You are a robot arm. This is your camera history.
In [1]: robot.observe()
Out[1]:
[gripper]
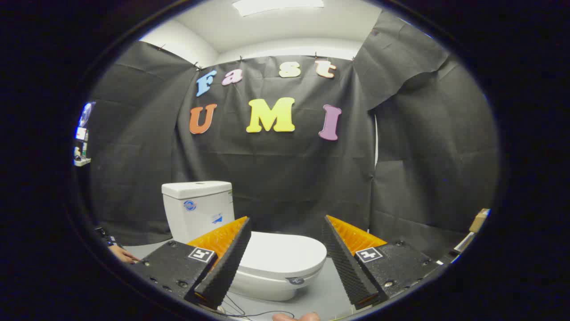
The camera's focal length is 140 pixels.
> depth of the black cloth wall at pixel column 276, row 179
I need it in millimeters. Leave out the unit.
1097
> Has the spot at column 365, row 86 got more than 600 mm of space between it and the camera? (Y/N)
Y
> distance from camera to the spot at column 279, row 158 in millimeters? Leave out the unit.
1086
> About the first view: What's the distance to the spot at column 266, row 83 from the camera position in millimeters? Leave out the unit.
1043
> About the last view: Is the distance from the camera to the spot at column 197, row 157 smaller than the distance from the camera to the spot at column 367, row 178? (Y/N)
N
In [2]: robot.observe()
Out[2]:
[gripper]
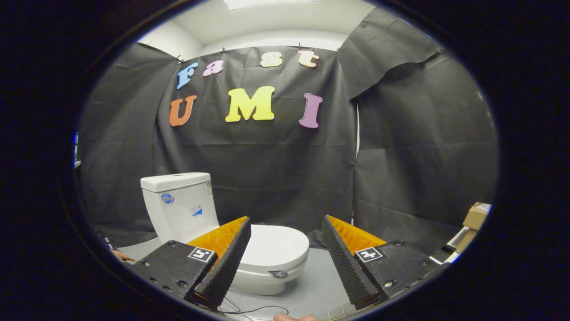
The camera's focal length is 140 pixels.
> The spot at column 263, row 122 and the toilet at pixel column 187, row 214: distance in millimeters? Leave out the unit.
845
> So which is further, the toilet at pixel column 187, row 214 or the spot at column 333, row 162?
spot at column 333, row 162
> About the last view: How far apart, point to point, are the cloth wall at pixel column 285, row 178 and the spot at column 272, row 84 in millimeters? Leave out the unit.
859
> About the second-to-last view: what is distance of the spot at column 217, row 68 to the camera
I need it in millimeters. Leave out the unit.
1081
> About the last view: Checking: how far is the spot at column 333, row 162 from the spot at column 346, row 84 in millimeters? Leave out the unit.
750
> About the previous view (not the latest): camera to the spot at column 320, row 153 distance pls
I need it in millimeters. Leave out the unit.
1053
